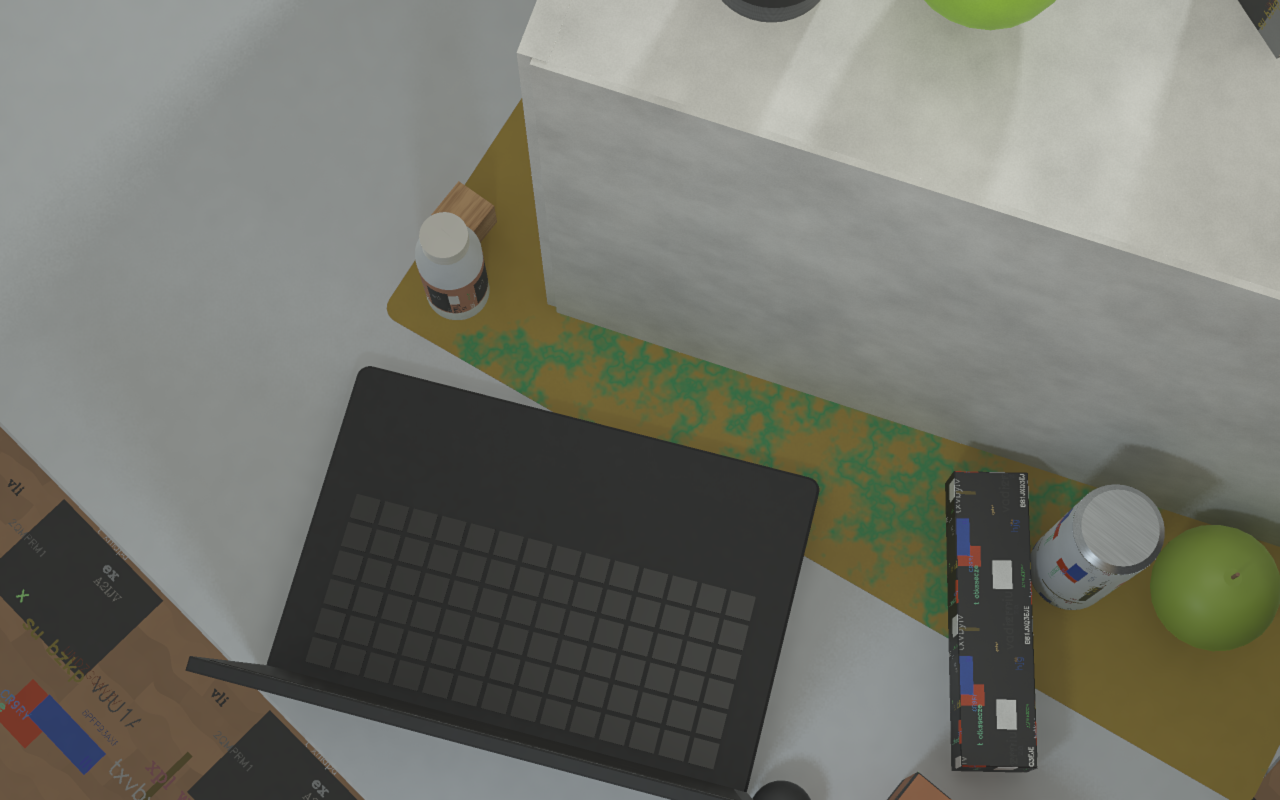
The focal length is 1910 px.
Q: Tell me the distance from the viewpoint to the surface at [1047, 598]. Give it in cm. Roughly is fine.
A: About 121 cm.
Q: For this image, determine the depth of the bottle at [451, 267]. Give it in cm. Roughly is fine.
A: About 118 cm.
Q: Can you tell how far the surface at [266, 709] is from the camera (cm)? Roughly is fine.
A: About 183 cm.
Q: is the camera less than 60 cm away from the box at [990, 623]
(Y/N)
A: N.
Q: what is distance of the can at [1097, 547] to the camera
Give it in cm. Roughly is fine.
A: About 109 cm.
